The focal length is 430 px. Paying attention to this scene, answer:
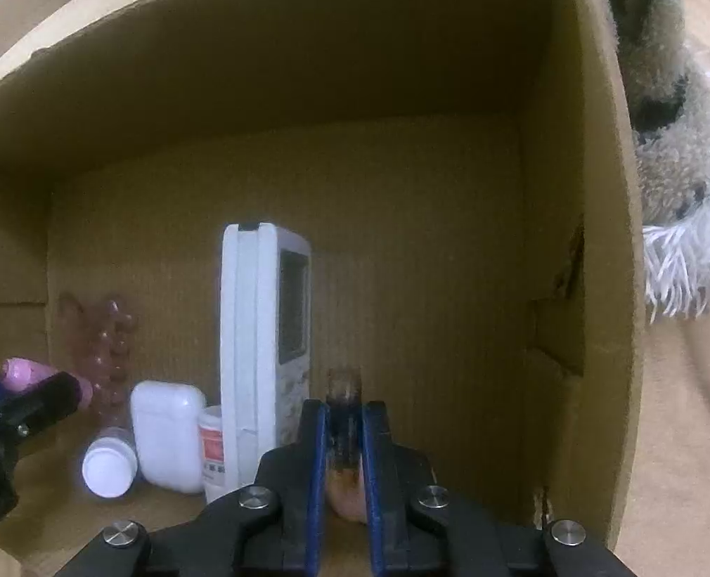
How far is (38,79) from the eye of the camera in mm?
109

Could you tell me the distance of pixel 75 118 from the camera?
14.6 cm

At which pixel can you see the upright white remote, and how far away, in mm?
(263,339), 145 mm

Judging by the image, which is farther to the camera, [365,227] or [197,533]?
[365,227]

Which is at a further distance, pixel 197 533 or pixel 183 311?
pixel 183 311

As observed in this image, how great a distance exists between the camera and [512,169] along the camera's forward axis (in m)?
0.165

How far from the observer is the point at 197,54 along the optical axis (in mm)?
117

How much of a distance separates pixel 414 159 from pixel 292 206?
57 mm

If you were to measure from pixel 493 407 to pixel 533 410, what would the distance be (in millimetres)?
23

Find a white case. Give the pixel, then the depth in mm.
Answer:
(169, 437), 179 mm

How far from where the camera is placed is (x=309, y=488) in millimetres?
84

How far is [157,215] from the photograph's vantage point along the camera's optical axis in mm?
204

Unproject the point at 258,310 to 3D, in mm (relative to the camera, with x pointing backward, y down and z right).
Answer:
(-146, 7, -33)

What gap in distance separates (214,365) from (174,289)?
0.142ft

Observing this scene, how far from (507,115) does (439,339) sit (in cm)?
9.7

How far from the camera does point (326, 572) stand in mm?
127

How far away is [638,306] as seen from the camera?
0.061 meters

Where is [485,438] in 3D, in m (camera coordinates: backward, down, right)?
(-0.164, 0.061, 0.054)

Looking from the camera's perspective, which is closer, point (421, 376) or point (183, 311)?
point (421, 376)
